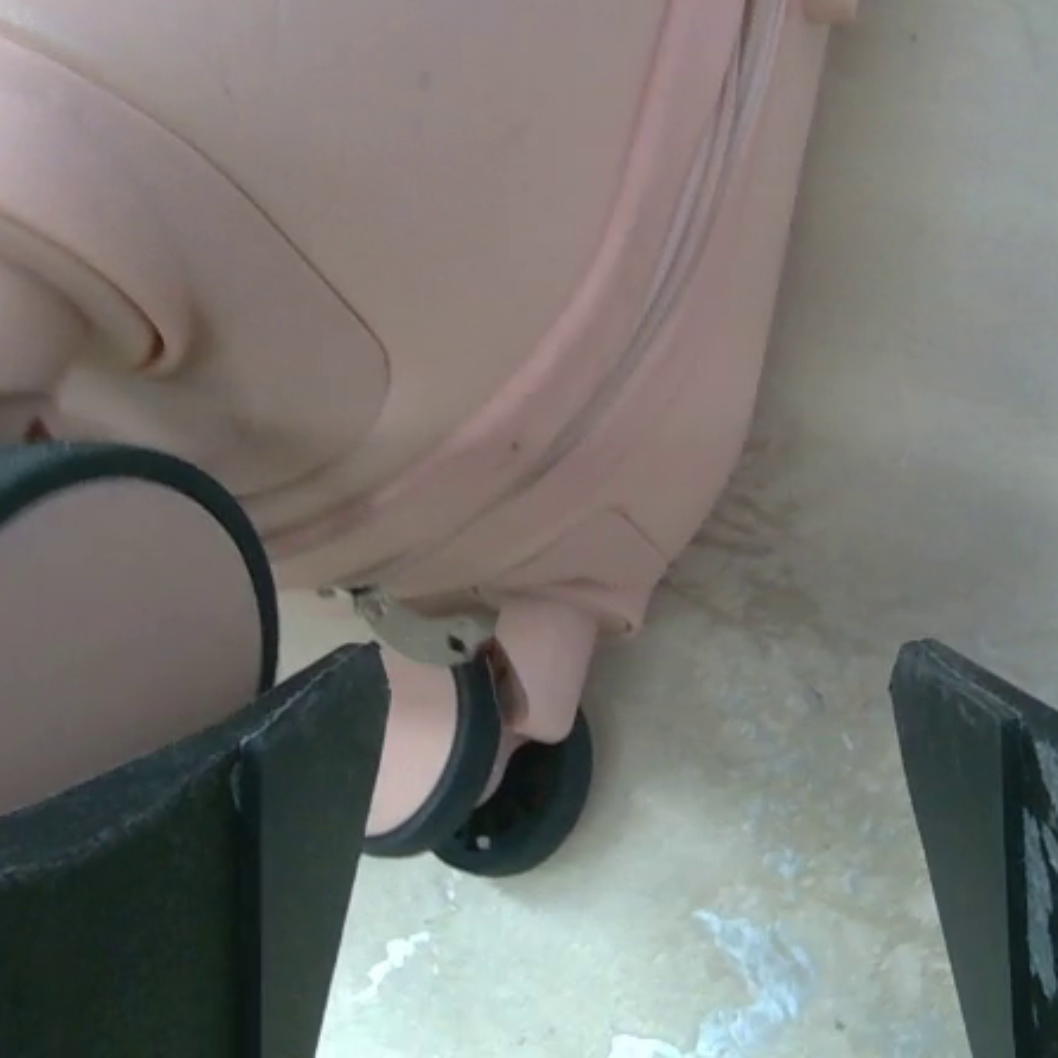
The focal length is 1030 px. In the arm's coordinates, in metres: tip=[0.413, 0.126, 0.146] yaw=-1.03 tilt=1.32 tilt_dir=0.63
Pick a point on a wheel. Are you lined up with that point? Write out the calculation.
Wheel: pixel (43, 620)
Going straight down, the gripper lands at: (802, 838)
Error right in the picture ≈ -0.044 m
Error up in the picture ≈ -0.007 m, ignoring height (the point only appears above the landing spot because of the viewpoint)
Picture right, in the arm's axes = (cos(yaw), sin(yaw)) = (cos(-1.03), sin(-1.03)) = (0.515, -0.857)
Picture up, in the arm's axes = (-sin(yaw), cos(yaw)) = (0.857, 0.515)
Move = error right × picture right + error up × picture up = -0.044 × (0.515, -0.857) + (-0.007) × (0.857, 0.515) = (-0.029, 0.034) m
Goal = tip + move = (0.413, 0.126) + (-0.029, 0.034) = (0.384, 0.160) m
Length of the move = √((-0.029)² + 0.034²) = 0.045 m
Lined up (within 0.02 m)? 0.045 ≥ 0.02, so no
